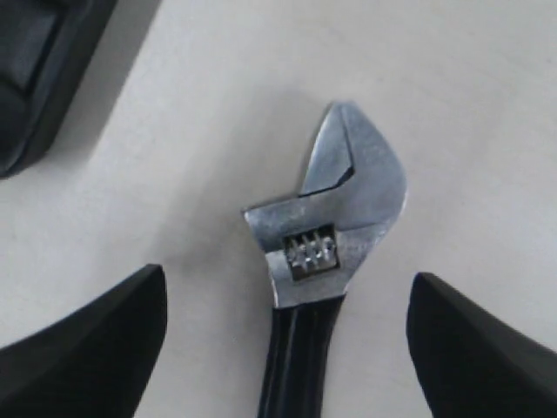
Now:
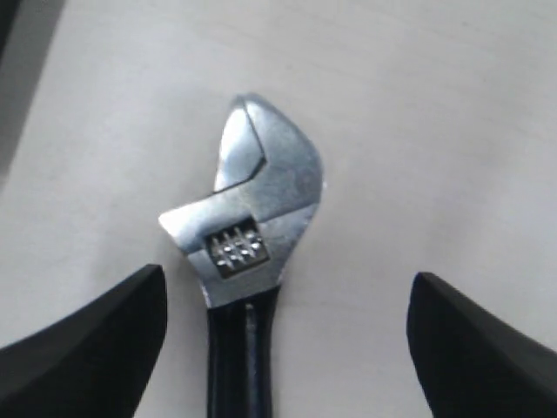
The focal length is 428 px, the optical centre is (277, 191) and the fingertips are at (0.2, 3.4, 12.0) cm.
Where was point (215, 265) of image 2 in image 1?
[289, 266]
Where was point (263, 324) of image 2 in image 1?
[323, 330]
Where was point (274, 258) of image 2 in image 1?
[344, 267]
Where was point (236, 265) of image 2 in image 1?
[308, 268]
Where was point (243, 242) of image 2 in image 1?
[319, 247]
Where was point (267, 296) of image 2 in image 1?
[332, 303]
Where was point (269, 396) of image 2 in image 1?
[320, 400]
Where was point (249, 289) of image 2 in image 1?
[316, 294]
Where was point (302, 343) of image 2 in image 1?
[357, 352]
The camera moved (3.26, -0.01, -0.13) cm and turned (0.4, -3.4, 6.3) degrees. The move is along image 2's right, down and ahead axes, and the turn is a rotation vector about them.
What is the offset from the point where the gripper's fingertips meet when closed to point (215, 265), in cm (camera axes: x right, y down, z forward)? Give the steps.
In image 1: (289, 266)
Lens distortion: small
Without the rotation = (289, 266) rotated by (-0.4, 3.4, -6.3) degrees = (323, 266)
Disparity in x = 323 − 215 = 108 px
Pixels from centre = 323 − 277 = 46 px
Depth = (focal length × move right − pixels from centre × move ahead) ÷ disparity = (428 × 3.26 − 46 × (-0.13)) ÷ 108 = (1395.28 − (-5.98)) ÷ 108 = 1401.26 ÷ 108 = 13.0 cm
Right of the camera = (x − centre x) × depth ÷ focal length = (215 − 277) × 13.0 ÷ 428 = -1.9 cm
Down from the camera = (y − centre y) × depth ÷ focal length = (265 − 191) × 13.0 ÷ 428 = 2.2 cm
From the fingertips = (right, down, depth) − fingertips = (-1.9, 2.2, 13.0) − (0.2, 3.4, 12.0) = (-2.1, -1.2, 1.0) cm
Between the fingers? maybe
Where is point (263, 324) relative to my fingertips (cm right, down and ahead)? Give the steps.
In image 1: (323, 330)
Lens distortion: small
Without the rotation = (323, 330) rotated by (-0.4, 3.4, -6.3) degrees = (364, 327)
Disparity in x = 364 − 263 = 101 px
Pixels from centre = 364 − 277 = 87 px
Depth = (focal length × move right − pixels from centre × move ahead) ÷ disparity = (428 × 3.26 − 87 × (-0.13)) ÷ 101 = (1395.28 − (-11.31)) ÷ 101 = 1406.59 ÷ 101 = 13.9 cm
Right of the camera = (x − centre x) × depth ÷ focal length = (263 − 277) × 13.9 ÷ 428 = -0.5 cm
Down from the camera = (y − centre y) × depth ÷ focal length = (324 − 191) × 13.9 ÷ 428 = 4.3 cm
From the fingertips = (right, down, depth) − fingertips = (-0.5, 4.3, 13.9) − (0.2, 3.4, 12.0) = (-0.7, 0.9, 1.9) cm
Between the fingers? no
